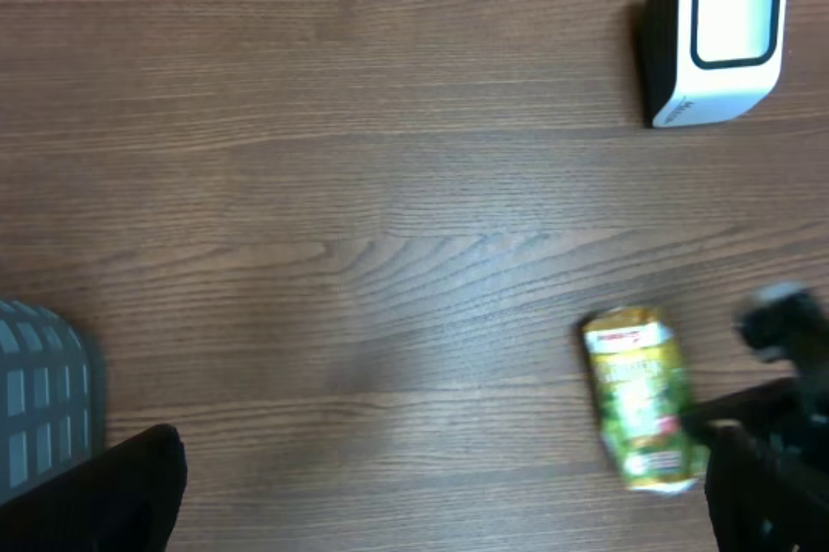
The separation between the fingertips and the grey basket at (25, 399) measures 11.9 inches.
